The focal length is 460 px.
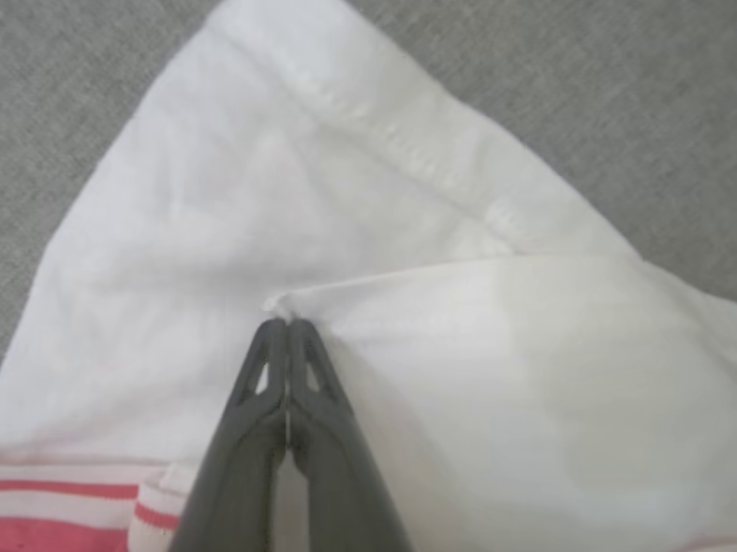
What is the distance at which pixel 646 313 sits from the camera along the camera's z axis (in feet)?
0.345

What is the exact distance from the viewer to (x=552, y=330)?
0.103 m

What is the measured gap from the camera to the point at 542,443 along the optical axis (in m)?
0.104

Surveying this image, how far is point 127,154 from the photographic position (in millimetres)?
89

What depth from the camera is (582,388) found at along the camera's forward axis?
0.344ft

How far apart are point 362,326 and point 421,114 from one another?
0.149ft

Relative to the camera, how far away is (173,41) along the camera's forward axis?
0.292 feet

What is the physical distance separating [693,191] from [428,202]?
0.067m

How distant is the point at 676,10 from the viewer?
0.110 m

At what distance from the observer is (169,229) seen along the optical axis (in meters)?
0.089

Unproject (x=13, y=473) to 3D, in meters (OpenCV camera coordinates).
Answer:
(-0.081, 0.046, 0.090)

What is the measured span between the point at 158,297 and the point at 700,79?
0.427 feet

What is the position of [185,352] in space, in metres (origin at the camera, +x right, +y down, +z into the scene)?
(-0.039, 0.016, 0.093)

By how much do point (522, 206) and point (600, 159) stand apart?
25 mm

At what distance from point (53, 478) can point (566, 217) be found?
0.127 meters

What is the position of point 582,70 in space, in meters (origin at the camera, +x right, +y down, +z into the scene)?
(0.045, -0.044, 0.108)

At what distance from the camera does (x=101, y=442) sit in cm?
9.3

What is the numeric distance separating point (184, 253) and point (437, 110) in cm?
6.0
